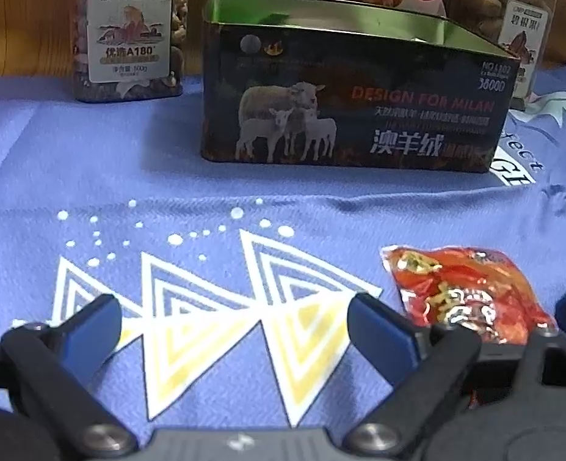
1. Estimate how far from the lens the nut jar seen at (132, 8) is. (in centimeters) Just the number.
29.1
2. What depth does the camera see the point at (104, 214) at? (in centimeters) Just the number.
20.1
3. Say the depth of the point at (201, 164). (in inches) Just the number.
10.4
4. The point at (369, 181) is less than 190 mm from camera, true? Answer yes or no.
no
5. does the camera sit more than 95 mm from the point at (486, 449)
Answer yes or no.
no
